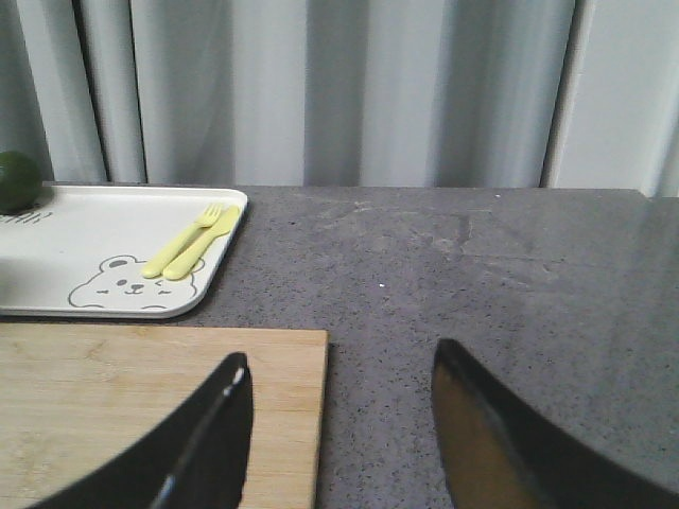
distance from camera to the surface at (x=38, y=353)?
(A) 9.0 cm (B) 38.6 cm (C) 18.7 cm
(B) 38.6 cm
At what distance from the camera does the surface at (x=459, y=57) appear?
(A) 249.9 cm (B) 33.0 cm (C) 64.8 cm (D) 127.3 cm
(C) 64.8 cm
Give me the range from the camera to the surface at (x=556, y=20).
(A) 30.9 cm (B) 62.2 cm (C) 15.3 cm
(B) 62.2 cm
